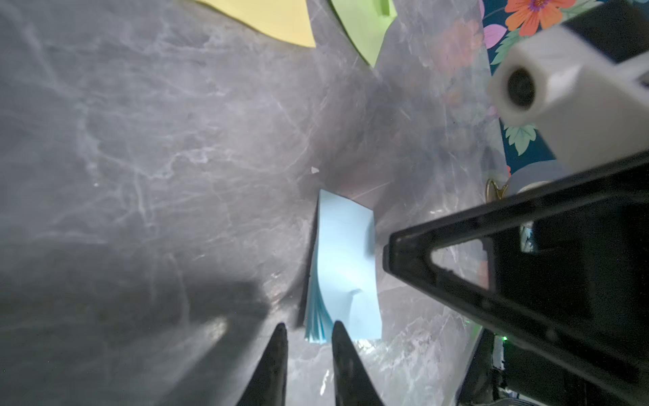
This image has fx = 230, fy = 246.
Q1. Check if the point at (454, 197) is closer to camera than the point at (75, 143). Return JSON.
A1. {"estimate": false}

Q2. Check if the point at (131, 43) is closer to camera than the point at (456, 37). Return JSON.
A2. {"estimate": true}

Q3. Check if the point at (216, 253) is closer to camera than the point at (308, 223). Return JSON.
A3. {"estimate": true}

